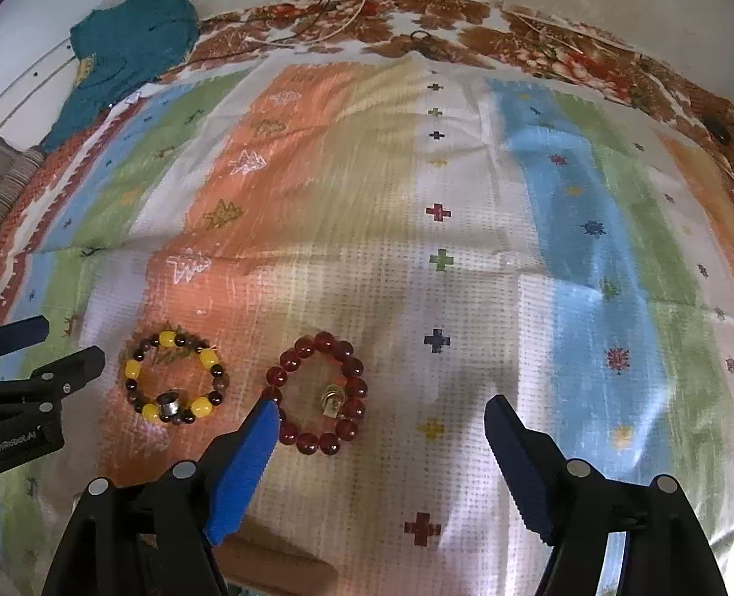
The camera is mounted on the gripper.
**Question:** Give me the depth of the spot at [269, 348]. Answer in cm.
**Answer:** 21 centimeters

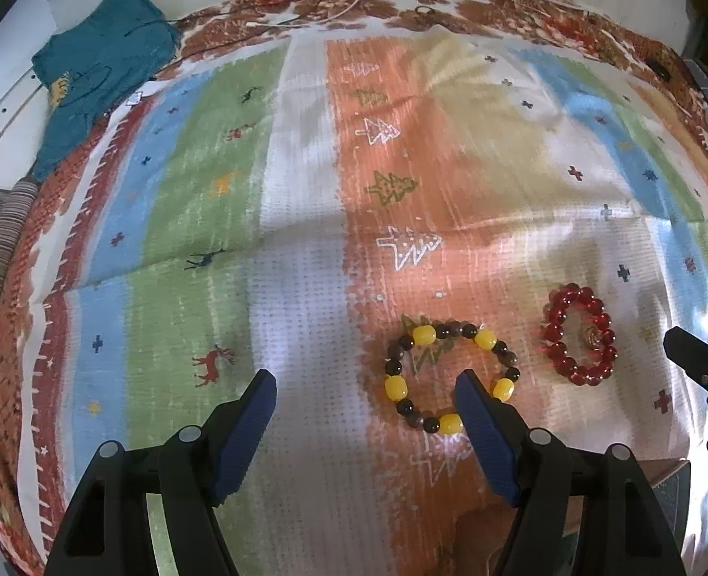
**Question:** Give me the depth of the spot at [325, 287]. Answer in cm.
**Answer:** 19 centimeters

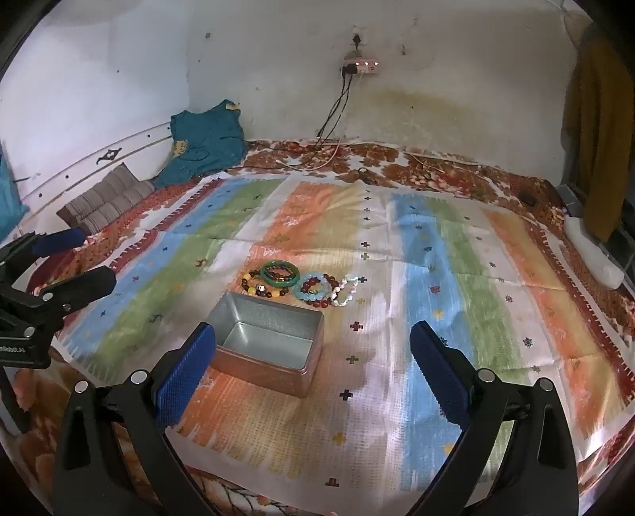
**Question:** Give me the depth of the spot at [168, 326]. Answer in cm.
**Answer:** 33 centimeters

